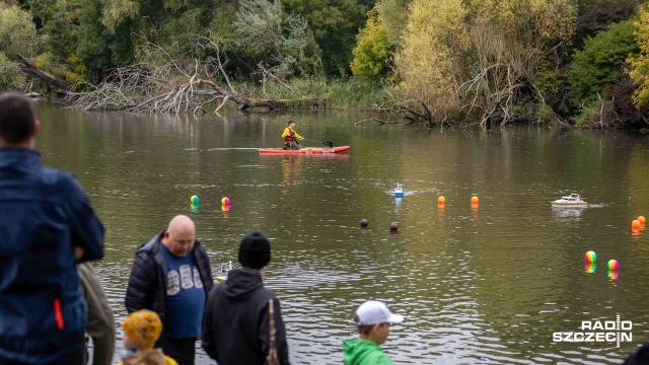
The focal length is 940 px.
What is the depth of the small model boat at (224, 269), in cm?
1519.1
